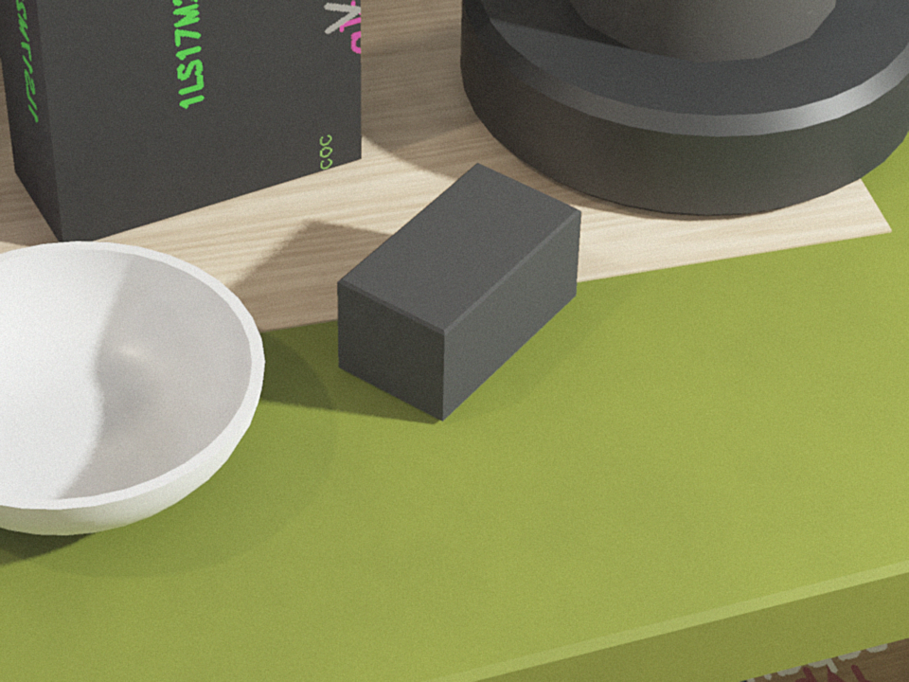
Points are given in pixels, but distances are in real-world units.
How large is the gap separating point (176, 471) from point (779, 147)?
200mm

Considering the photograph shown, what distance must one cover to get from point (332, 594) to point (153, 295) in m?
0.098

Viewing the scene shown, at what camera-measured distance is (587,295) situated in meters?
0.680

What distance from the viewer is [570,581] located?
0.603 m

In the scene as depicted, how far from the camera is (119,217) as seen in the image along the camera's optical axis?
689mm

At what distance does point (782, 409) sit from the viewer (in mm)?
648

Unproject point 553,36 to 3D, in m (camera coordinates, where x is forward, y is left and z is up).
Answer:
(0.706, -0.028, 0.085)

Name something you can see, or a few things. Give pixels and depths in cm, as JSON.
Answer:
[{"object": "box", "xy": [458, 290], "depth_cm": 63.2}]

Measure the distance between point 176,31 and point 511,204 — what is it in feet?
0.322

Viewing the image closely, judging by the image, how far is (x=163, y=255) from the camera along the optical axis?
0.643 m

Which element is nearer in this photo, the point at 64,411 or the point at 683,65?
the point at 64,411

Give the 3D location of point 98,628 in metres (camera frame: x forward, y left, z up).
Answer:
(0.589, 0.083, -0.067)

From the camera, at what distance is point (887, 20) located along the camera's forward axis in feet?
2.347

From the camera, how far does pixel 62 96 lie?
2.148 ft

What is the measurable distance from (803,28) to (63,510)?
0.258m

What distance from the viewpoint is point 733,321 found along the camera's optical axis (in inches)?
26.50

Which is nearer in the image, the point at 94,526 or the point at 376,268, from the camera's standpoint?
the point at 94,526

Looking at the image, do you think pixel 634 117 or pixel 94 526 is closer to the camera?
pixel 94 526
